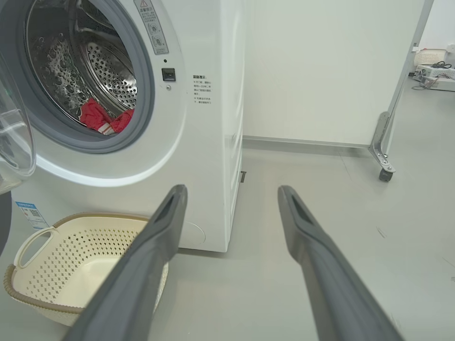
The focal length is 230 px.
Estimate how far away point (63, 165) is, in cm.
50.5
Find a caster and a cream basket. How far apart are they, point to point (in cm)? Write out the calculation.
Caster: pixel (383, 173), depth ≈ 86.1 cm
Cream basket: pixel (76, 256), depth ≈ 54.7 cm
Gap across the image ≈ 96.4 cm
Depth gap = 86.1 - 54.7 = 31.4 cm
Straight-line distance = sqrt(gap across the image^2 + depth gap^2) = sqrt(96.4^2 + 31.4^2) = 101.4 cm
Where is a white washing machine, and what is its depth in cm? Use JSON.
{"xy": [204, 142], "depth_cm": 40.8}
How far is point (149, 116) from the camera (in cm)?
41.4
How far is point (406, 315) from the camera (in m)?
0.467
